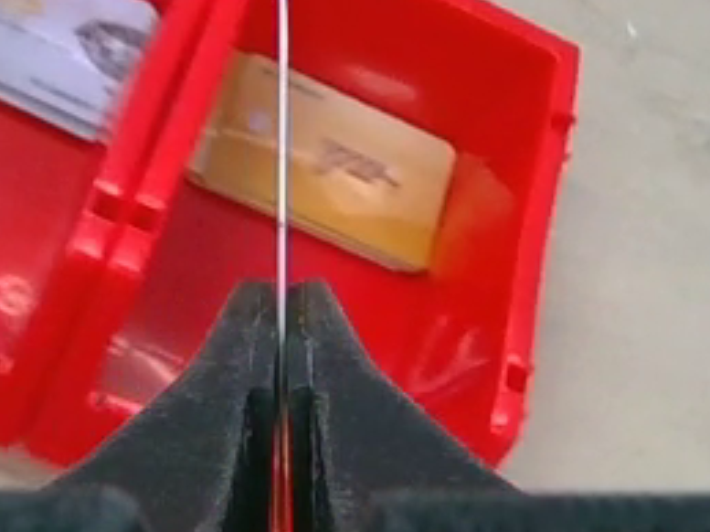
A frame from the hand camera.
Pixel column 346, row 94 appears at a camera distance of 39.5 cm.
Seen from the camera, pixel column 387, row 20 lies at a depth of 35.7 cm.
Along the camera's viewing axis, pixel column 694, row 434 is 41.9 cm out.
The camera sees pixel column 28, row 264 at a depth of 33.7 cm.
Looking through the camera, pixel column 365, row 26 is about 36.1 cm away.
